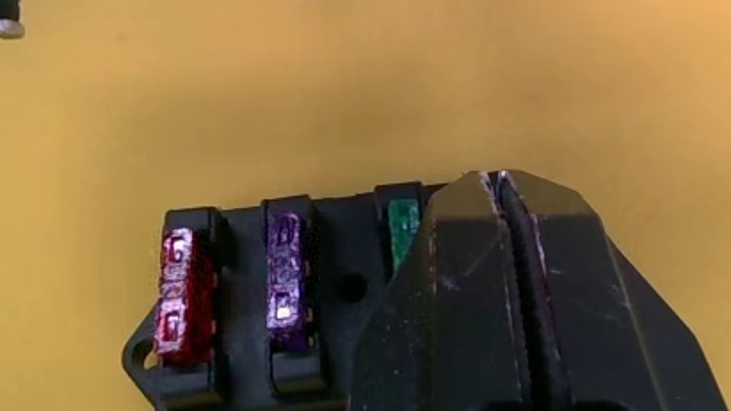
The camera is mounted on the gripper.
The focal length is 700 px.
Q1. Seen from the wrist camera, is moving the red fuse at pixel (187, 324) toward the green fuse at pixel (404, 209) a move to the right or to the left?
A1. Right

Q2. Toward which side of the frame must the green fuse at pixel (404, 209) be moved to get to the greyish-purple fuse at pixel (285, 226)? Say left or right.
A2. Left

Q3. Judging by the image, which way, down or up, should the red fuse at pixel (187, 324) go to reach the greyish-purple fuse at pixel (285, 226)?
A3. Up

Q4. If you start at the green fuse at pixel (404, 209) and move toward the red fuse at pixel (187, 324) in the picture, do you go down or up?
A4. Down

